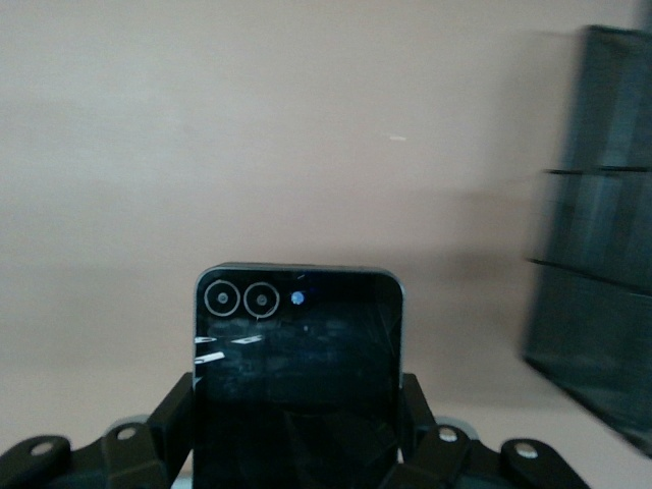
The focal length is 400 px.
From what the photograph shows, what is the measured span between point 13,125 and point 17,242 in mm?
101

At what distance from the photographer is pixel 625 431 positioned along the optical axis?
0.912 ft

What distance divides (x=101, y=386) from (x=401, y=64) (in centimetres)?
41.0

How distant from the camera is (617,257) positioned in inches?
11.76

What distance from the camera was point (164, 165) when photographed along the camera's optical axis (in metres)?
0.347

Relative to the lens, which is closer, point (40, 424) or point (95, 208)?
point (95, 208)

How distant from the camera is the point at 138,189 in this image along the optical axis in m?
0.348

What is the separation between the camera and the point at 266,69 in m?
0.345

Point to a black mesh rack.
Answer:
(596, 234)

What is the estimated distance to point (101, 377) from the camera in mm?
369

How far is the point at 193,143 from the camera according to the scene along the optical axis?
347mm

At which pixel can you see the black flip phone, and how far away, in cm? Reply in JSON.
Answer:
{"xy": [297, 378], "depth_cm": 14.5}

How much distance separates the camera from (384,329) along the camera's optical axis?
0.146 meters

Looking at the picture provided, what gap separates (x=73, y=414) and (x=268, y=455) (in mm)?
329

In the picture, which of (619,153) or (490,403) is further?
(490,403)

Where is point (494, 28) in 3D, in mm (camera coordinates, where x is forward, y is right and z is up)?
(358, 152, 200)

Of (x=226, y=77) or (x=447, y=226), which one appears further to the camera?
(x=447, y=226)

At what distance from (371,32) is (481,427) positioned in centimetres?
40.9

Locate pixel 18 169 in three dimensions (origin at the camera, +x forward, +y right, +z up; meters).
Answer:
(0.336, -0.267, 0.066)
